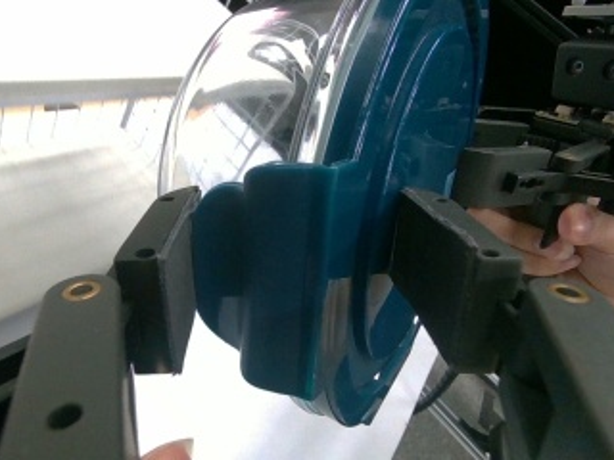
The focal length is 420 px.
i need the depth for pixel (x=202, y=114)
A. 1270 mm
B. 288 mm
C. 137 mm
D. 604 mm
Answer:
C
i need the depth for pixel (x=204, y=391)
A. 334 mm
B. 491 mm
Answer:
A
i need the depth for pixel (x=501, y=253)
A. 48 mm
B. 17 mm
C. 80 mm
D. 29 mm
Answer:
C
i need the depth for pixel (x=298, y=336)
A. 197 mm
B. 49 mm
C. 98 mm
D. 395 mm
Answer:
C
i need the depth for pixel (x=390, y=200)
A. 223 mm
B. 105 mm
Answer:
B
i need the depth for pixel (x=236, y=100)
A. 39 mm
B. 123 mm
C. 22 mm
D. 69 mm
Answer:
B
